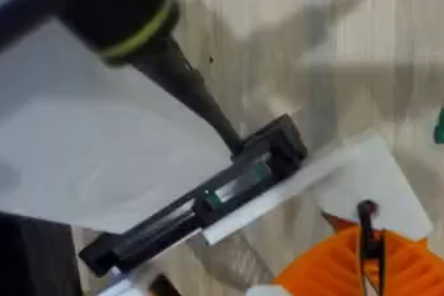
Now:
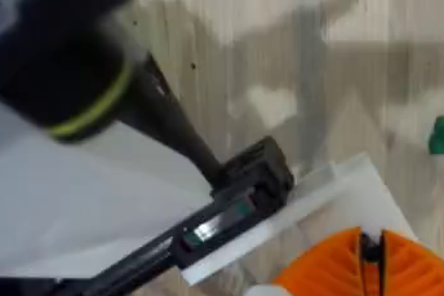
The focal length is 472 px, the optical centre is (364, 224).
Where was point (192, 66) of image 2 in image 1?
[210, 60]
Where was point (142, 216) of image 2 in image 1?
[173, 170]
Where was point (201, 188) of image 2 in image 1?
[222, 151]
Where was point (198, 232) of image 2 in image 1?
[218, 193]
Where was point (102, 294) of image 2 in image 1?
[131, 251]
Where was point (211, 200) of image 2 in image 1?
[231, 164]
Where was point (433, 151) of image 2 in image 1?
[437, 141]
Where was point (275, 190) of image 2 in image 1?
[290, 156]
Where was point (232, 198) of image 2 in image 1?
[251, 162]
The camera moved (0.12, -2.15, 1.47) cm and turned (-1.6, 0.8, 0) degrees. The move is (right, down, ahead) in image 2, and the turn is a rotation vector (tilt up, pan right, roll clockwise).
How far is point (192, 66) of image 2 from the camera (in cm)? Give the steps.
In image 1: (210, 60)
Lens distortion: small
Corrected for the turn = (210, 60) rotated by (1.6, -0.8, 0) degrees = (201, 44)
Parallax in y = 44 − 66 = -22 px
Pixels from centre = 44 − 224 = -180 px
Depth = (focal length × move down − pixels from centre × move ahead) / parallax = (472 × (-2.15) − (-180) × 1.47) / (-22) = (-1014.8 − (-264.6)) / (-22) = -750.2 / (-22) = 34.1 cm
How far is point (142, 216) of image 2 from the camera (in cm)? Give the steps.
In image 1: (173, 170)
Lens distortion: small
Corrected for the turn = (173, 170) rotated by (1.6, -0.8, 0) degrees = (165, 156)
Parallax in y = 156 − 216 = -60 px
Pixels from centre = 156 − 224 = -68 px
Depth = (focal length × move down − pixels from centre × move ahead) / parallax = (472 × (-2.15) − (-68) × 1.47) / (-60) = (-1014.8 − (-99.96)) / (-60) = -914.84 / (-60) = 15.2 cm
